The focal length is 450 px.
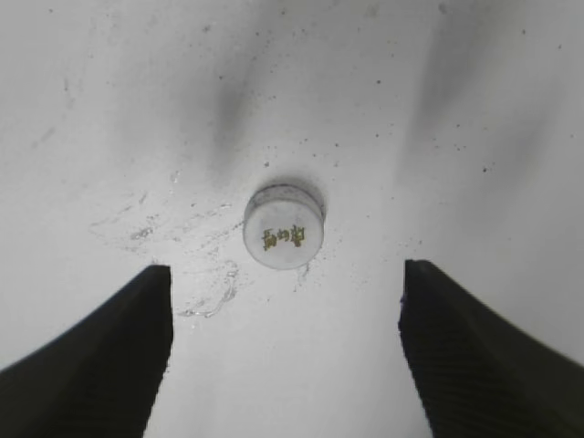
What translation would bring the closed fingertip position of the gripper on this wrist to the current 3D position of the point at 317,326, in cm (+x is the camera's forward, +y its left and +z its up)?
(6.5, -1.1, -2.6)

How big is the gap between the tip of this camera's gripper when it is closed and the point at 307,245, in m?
0.037

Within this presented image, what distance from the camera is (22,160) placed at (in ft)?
0.512

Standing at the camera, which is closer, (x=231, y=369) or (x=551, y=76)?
(x=551, y=76)

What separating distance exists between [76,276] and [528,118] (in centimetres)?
17.4

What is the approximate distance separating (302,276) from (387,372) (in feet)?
0.206

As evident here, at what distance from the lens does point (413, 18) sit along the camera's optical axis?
0.136m

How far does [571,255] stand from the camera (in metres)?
0.171

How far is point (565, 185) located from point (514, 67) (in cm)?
4.8

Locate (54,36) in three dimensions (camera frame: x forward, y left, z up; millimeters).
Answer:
(139, 74, 51)

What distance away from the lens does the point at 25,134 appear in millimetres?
152

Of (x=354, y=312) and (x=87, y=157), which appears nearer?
(x=87, y=157)

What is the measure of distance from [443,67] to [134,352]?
0.392 ft

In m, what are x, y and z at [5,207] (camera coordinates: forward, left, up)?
(0.164, 0.105, -0.002)

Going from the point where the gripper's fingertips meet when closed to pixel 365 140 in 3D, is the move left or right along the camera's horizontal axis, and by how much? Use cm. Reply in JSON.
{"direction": "right", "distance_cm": 2.5}

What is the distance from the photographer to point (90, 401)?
0.074 m

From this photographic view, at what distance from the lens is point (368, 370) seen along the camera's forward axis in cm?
19.6

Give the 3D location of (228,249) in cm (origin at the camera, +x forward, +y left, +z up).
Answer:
(17.1, 2.5, -1.8)

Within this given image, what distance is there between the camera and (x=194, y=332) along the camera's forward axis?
0.617 ft

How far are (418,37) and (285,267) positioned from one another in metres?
0.088

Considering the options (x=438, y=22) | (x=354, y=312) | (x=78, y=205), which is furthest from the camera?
(x=354, y=312)

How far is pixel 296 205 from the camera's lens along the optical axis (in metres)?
0.150

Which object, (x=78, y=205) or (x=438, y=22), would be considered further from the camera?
(x=78, y=205)

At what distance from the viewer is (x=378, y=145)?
15.3 cm

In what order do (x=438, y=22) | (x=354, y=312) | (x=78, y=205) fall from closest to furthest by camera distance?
(x=438, y=22), (x=78, y=205), (x=354, y=312)

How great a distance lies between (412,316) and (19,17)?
5.63 inches

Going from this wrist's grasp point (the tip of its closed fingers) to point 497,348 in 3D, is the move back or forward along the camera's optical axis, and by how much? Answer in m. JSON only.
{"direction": "back", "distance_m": 0.043}
